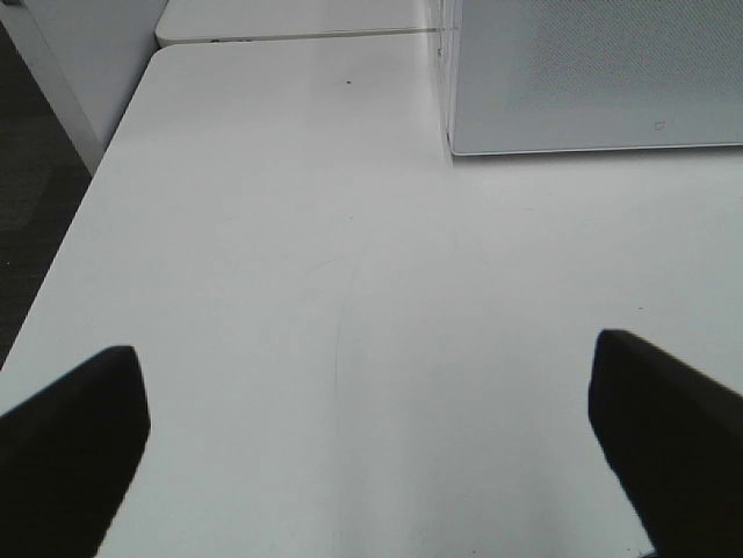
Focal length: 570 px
- How would the gripper need to translate, in its own coordinates, for its tips to touch the white box-shaped microwave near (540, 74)? No need to be exact.
- right: 0.14m, up: 0.04m, forward: 0.37m
